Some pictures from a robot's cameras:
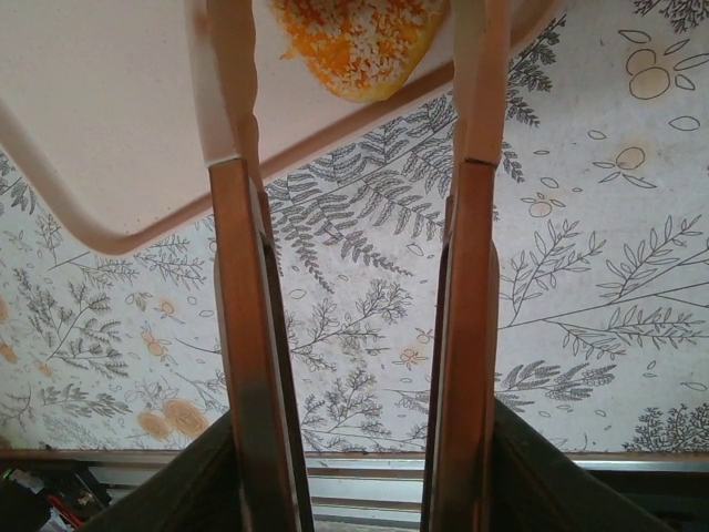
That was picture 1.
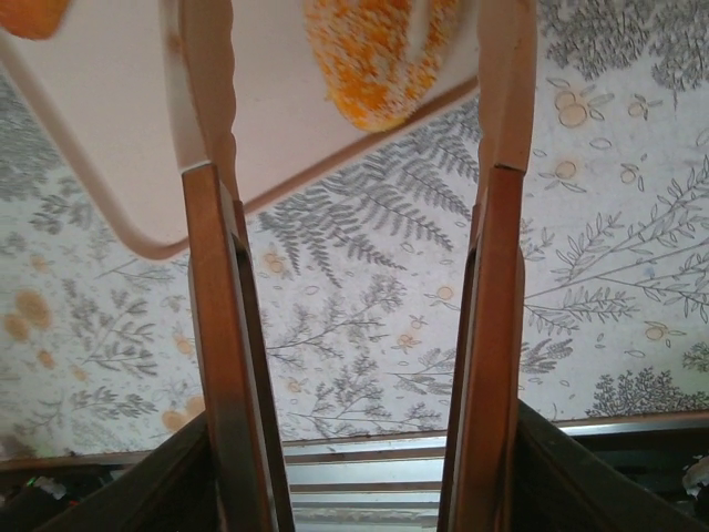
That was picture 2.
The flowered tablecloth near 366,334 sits 27.2 cm from the camera.
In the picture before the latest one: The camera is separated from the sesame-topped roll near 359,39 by 12.6 cm.
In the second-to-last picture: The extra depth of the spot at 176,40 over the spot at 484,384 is 10.5 cm.
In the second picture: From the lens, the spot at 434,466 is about 29.4 cm away.
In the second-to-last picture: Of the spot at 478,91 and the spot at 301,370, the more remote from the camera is the spot at 301,370.
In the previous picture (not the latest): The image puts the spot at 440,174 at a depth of 17.3 cm.
